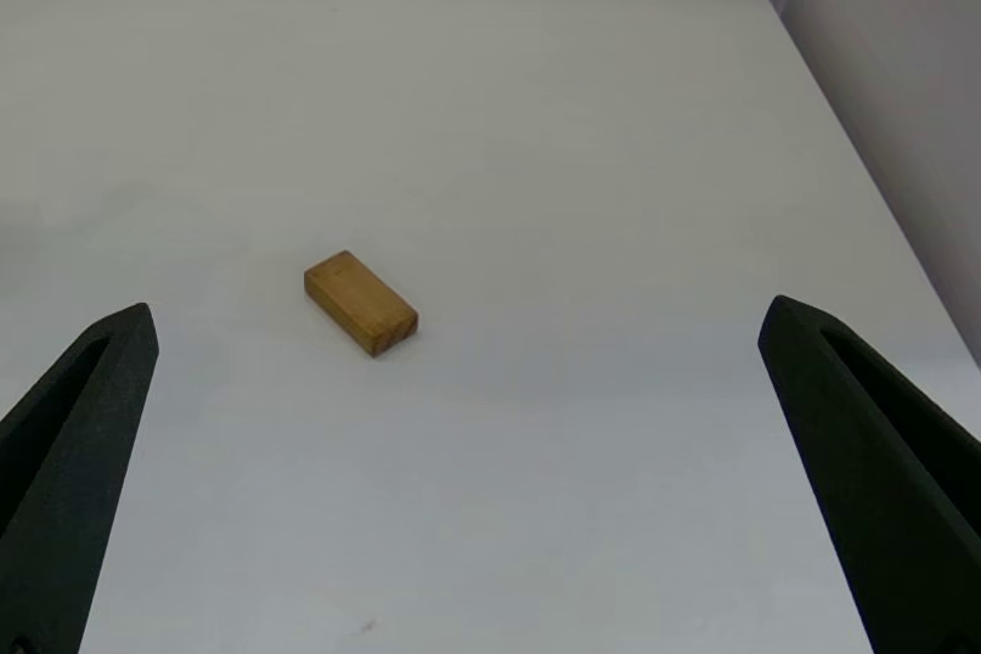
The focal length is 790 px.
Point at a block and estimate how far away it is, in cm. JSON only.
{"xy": [367, 309], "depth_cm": 38.9}
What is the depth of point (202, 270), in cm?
43.5
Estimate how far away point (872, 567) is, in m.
0.094
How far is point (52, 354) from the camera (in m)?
0.389
